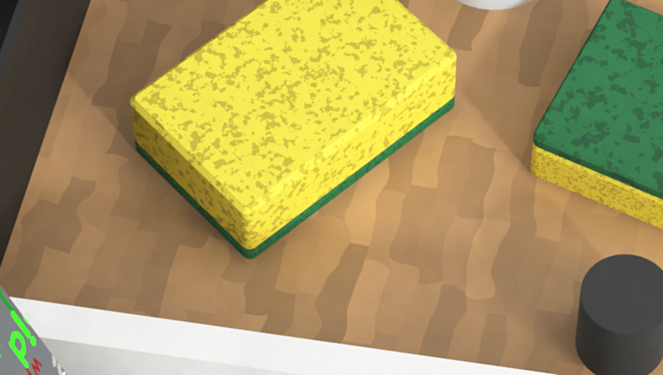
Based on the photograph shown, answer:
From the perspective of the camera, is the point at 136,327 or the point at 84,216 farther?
the point at 84,216

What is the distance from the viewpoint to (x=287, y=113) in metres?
1.087

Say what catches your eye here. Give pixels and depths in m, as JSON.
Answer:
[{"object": "cylinder", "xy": [621, 316], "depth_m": 1.040}]

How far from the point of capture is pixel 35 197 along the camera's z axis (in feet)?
3.642

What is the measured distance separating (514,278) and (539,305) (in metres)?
0.014

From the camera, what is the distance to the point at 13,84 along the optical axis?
106.3cm

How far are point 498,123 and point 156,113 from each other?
129 millimetres

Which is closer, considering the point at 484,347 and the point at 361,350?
the point at 361,350

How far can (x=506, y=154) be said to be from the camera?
43.97 inches

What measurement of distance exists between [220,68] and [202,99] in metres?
0.015

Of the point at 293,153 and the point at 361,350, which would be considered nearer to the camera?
the point at 361,350

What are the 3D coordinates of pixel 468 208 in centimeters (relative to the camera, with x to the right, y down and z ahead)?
(5.0, 0.8, 110.5)

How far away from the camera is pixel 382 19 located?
1108 millimetres

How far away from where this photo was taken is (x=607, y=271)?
1.050 meters

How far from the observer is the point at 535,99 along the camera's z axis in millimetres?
1129

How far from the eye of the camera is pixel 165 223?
3.620 feet

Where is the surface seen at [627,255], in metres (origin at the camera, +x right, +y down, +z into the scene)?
(0.103, 0.023, 1.053)

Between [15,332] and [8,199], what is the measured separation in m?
0.137
